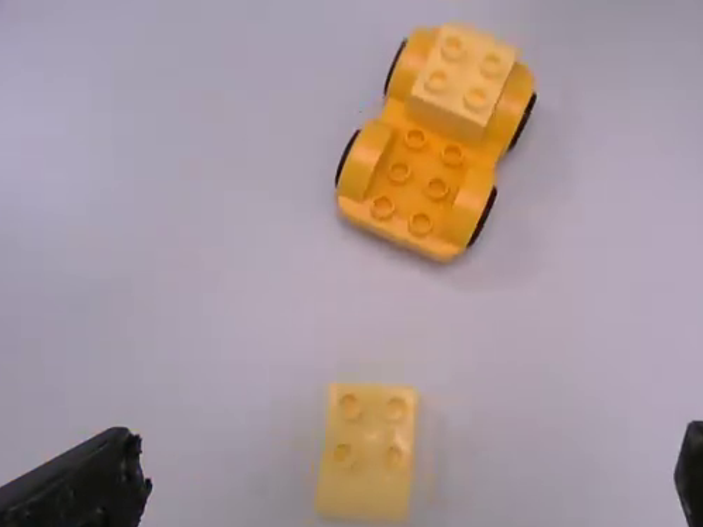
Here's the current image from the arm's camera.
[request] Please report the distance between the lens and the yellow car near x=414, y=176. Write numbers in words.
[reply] nine inches
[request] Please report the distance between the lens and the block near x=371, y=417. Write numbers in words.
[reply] eight inches
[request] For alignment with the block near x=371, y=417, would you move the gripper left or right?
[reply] left
